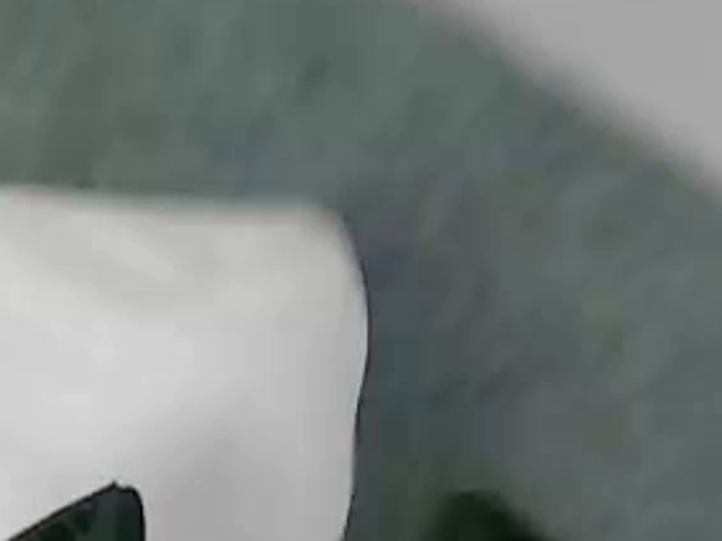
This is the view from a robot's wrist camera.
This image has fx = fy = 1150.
Does the camera see pixel (404, 503) from a shorter distance than pixel (659, 1)?
=> Yep.
Does the camera see pixel (136, 294) from a shorter distance than pixel (470, 330)?
=> Yep.
Does the camera see pixel (340, 169) from a shorter distance than pixel (136, 322)?
=> Nope.
What depth would a depth sensor at the camera report for pixel (641, 486) in centimetres? No need to be exact.
=> 35 cm or so.
If you measured straight from pixel (136, 294) to pixel (641, 486) with a ruler, what would you get in centimetres? No need to be exact.
=> About 17 cm.
I need the actual distance from pixel (470, 330) to pixel (136, 322), not the on-screen one. Report lengths in centimetres. No need to be exact.
=> approx 11 cm
